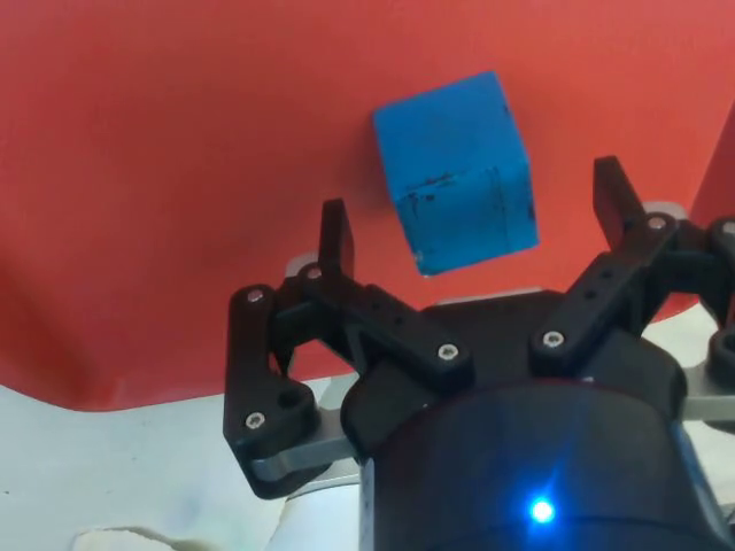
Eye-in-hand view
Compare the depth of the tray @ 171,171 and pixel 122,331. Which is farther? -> Pixel 122,331.
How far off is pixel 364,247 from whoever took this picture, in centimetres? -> About 32.5 centimetres.
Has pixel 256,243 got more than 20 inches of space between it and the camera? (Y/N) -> N.
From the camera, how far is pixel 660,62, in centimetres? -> About 26.5 centimetres.
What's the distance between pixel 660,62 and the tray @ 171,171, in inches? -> About 7.5 inches.
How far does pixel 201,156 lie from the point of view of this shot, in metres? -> About 0.271 metres.
